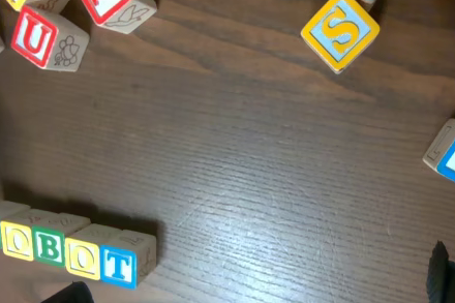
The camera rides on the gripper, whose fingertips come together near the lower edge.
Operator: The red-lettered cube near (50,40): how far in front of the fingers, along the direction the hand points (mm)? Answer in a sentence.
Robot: Depth-wise, along the approach, the red-lettered cube near (50,40) lies in front of the fingers by 154 millimeters.
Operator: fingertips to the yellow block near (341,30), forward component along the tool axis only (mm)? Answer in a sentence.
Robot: Only counting the approach direction, the yellow block near (341,30) is forward of the fingertip plane by 114 millimeters.
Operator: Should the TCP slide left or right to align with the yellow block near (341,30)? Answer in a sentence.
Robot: To reach the yellow block near (341,30), the hand has to go right.
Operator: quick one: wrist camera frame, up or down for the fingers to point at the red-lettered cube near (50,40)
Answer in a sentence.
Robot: Judging by the wrist camera, the tool tip reaches alignment with the red-lettered cube near (50,40) by moving up.
